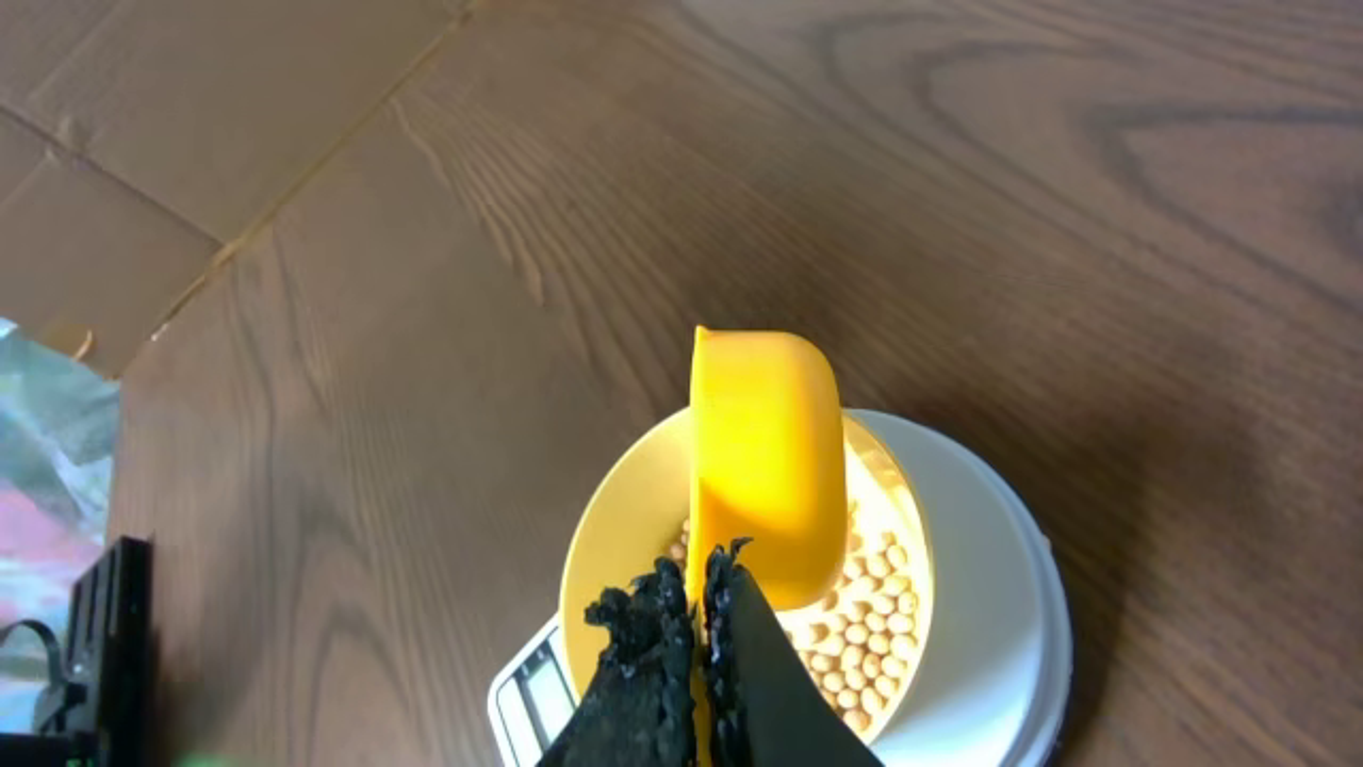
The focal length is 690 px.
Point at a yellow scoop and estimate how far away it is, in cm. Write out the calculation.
Pixel: (769, 480)
Endpoints: (693, 468), (842, 472)
Size in the image = √((842 - 693)² + (472 - 468)²) = 149 px
Actual size ≈ 2.9 cm
Distance = focal length × actual size / size in the image = 690 × 2.9 / 149 = 13.4 cm
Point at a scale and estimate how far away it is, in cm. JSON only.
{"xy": [982, 712], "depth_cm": 19.0}
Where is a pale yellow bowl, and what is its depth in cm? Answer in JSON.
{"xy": [642, 501], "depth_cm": 24.7}
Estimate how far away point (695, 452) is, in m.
0.13
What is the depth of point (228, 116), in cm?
74.0
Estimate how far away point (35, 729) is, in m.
0.45
